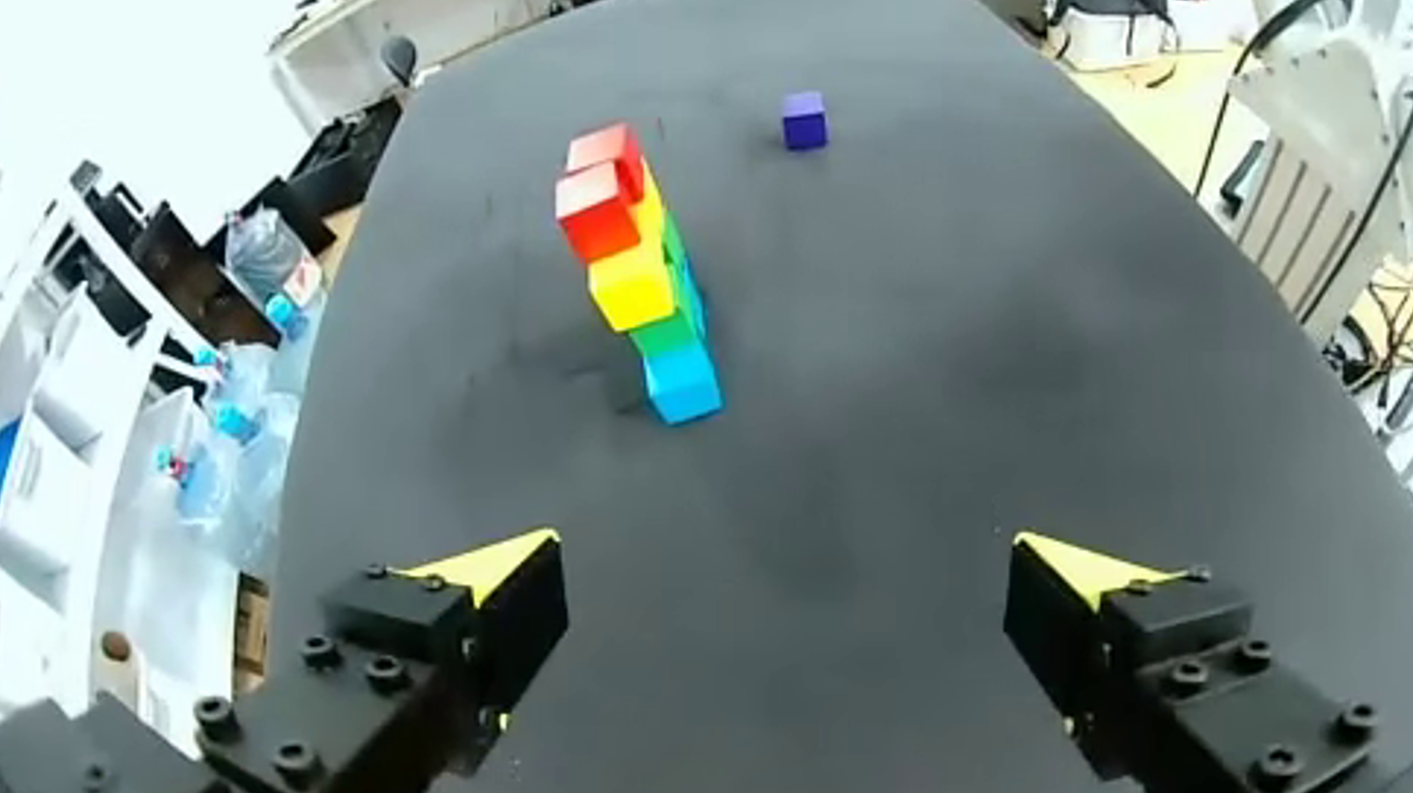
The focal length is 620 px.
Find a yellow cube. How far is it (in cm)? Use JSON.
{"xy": [633, 291], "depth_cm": 26.7}
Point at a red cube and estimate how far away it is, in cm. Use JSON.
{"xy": [589, 200], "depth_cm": 25.6}
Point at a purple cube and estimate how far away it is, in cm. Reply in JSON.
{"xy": [803, 112], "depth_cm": 42.3}
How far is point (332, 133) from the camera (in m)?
2.197
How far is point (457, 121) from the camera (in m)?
0.612
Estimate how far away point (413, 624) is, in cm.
5.9
